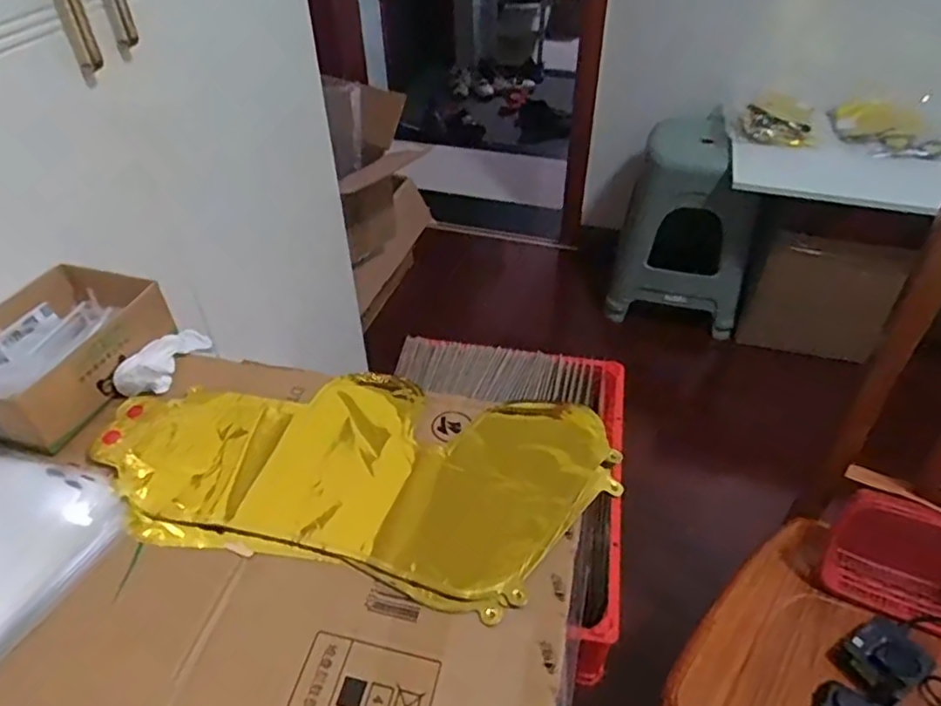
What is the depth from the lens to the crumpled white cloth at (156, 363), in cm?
62.9
